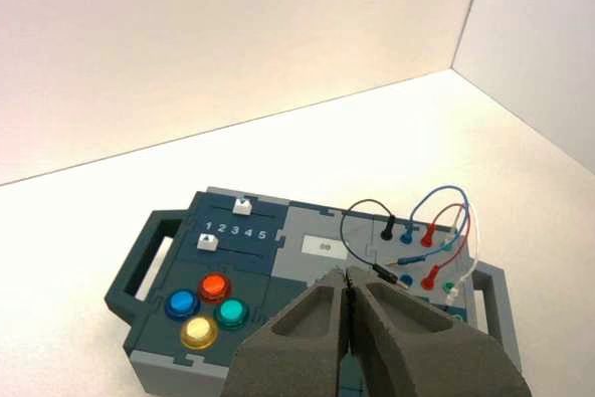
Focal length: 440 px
Input: What's the grasp width for the small glossy amber-yellow dome button at (197, 333)? Measure in cm.
Output: 3.1 cm.
Input: What's the distance to the teal button at (231, 313) from the camera position? Measure in cm.
Output: 39.9 cm.
Input: Distance from the teal button at (231, 313) to the small glossy amber-yellow dome button at (197, 333)? Measure in cm.
Output: 3.5 cm.
